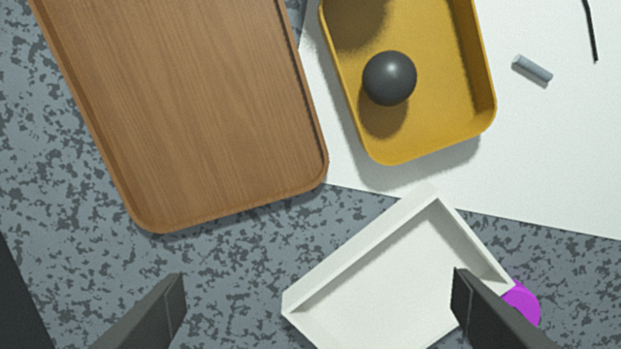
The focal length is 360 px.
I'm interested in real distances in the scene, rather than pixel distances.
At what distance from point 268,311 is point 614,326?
1.497ft

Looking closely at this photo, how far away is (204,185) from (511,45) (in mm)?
359

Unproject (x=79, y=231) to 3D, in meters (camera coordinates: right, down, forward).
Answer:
(-0.266, 0.065, 0.412)

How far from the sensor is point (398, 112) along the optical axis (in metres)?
0.383

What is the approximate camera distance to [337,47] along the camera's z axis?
364mm

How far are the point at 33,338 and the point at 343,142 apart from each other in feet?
5.182

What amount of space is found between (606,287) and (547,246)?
0.346 ft

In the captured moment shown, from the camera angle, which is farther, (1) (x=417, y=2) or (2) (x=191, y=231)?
(2) (x=191, y=231)

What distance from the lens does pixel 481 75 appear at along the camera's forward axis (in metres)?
0.353

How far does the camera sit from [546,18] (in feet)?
1.201

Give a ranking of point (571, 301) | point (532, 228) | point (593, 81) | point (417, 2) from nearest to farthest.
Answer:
point (417, 2)
point (593, 81)
point (532, 228)
point (571, 301)

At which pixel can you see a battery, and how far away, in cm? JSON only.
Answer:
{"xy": [533, 68], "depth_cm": 36.8}

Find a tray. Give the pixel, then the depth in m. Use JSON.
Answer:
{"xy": [441, 63], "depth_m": 0.371}

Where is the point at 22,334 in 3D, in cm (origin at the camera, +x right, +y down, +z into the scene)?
(-107.6, 60.1, 133.9)

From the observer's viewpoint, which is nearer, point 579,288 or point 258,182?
point 258,182

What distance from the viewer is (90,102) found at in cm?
36.9

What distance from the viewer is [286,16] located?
0.342 meters

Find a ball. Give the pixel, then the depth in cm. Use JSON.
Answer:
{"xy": [389, 78], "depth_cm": 32.2}

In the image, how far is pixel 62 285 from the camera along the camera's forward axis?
0.429 metres

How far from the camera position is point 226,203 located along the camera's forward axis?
1.324 ft
